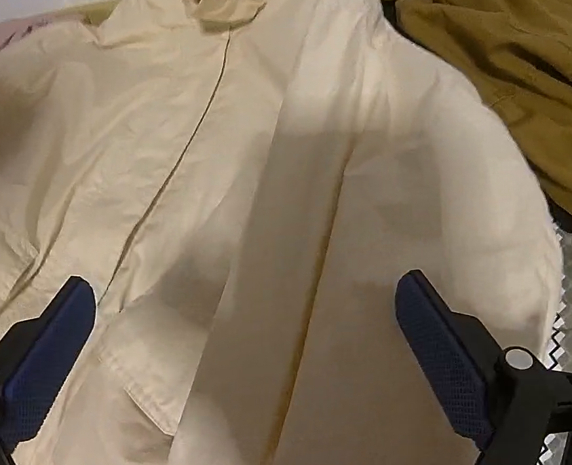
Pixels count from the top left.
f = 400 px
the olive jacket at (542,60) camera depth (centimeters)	19.2
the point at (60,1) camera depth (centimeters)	43.7
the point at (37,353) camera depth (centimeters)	7.1
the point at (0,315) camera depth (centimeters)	18.9
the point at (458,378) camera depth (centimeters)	7.6
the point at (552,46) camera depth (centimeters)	18.6
